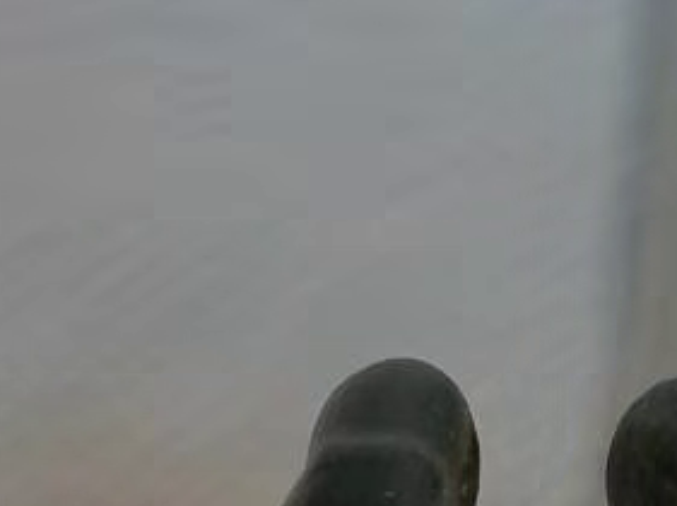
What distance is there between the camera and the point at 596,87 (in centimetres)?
16.0

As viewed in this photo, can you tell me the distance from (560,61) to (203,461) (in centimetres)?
8.3

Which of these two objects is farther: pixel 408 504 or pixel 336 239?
pixel 336 239

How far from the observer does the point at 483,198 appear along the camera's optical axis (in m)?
0.156

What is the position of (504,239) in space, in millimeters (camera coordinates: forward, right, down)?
(159, 27, -2)

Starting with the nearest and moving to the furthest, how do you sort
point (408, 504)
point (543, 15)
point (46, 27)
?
point (408, 504) → point (46, 27) → point (543, 15)

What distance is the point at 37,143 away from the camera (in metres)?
0.130

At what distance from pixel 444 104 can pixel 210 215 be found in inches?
1.55

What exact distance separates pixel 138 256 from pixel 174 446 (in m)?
0.028

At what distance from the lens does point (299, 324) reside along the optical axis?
0.147m

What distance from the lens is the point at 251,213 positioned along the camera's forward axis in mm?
142

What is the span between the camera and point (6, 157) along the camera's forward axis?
0.422ft

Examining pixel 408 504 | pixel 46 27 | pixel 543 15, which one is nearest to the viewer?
pixel 408 504

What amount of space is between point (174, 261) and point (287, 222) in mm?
17

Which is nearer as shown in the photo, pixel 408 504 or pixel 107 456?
pixel 408 504

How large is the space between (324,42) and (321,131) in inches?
0.48

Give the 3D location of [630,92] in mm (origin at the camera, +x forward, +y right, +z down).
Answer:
(162, 49, -27)

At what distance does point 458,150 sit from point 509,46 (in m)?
0.018

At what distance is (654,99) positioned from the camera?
164 mm

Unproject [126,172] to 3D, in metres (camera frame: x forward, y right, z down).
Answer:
(0.134, -0.027, -0.010)

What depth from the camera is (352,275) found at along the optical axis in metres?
0.149

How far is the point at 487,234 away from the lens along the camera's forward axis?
6.20 inches

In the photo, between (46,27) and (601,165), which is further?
(601,165)
